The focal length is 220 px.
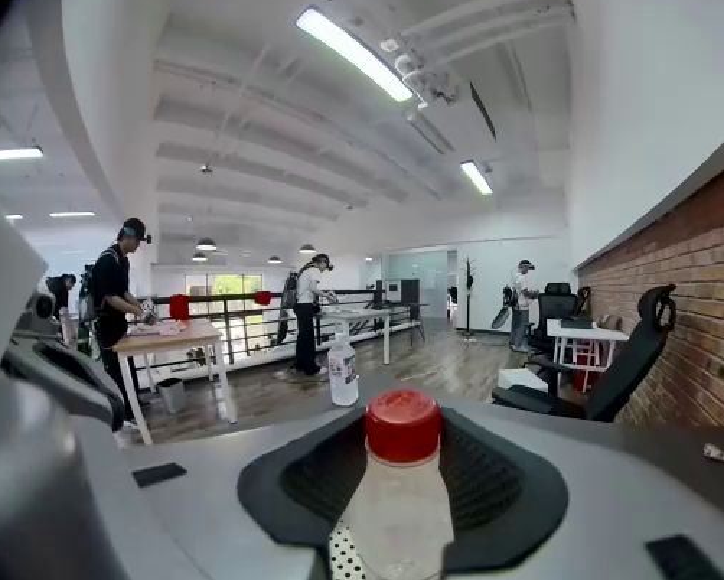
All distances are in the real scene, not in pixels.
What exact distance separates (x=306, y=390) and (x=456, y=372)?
5.903ft

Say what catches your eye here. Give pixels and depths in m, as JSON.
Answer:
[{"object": "red cap", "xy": [404, 433], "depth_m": 0.080}]

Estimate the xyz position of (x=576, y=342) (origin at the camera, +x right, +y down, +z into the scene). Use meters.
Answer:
(1.529, 0.373, 1.082)

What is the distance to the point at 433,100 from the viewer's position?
62.16 inches

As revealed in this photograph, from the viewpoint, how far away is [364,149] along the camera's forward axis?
3347 mm

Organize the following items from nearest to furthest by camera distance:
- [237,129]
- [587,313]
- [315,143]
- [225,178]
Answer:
[587,313] < [237,129] < [315,143] < [225,178]

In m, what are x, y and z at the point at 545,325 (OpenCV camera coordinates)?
(2.253, 0.424, 2.079)

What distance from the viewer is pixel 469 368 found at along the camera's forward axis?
2.50 m

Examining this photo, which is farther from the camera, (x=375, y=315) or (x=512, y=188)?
(x=512, y=188)

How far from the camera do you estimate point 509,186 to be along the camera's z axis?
3.65 meters

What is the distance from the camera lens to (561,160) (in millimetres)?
2263

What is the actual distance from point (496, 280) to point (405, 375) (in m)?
3.12

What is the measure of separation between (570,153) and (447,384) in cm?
356.8

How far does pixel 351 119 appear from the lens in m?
2.76

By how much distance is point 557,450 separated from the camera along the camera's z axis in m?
0.25

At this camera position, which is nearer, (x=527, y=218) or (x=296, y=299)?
(x=296, y=299)

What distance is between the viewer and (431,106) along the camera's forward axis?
1.65m

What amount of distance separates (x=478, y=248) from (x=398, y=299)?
2.25m
